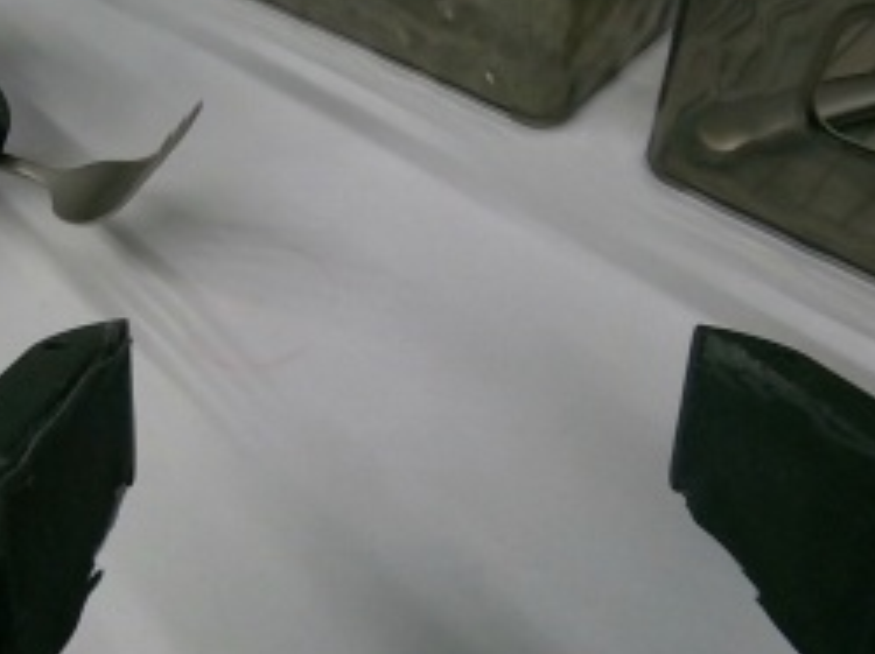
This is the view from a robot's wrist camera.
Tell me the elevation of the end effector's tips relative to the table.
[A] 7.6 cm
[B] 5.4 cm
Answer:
[B] 5.4 cm
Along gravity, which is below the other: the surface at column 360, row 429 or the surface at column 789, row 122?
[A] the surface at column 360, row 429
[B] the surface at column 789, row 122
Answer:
[A] the surface at column 360, row 429
